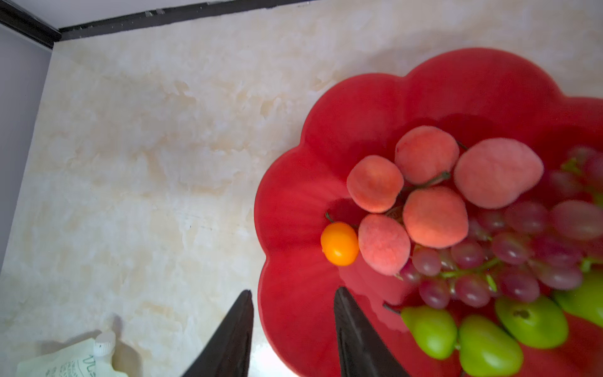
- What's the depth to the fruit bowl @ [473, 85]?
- Roughly 145 millimetres from the viewpoint.
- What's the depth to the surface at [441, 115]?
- Roughly 164 millimetres from the viewpoint.
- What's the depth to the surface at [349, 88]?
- Roughly 161 millimetres from the viewpoint.
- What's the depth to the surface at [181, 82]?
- Roughly 288 millimetres from the viewpoint.
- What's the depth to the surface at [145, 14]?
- Roughly 352 millimetres from the viewpoint.
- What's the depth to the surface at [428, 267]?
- Roughly 151 millimetres from the viewpoint.
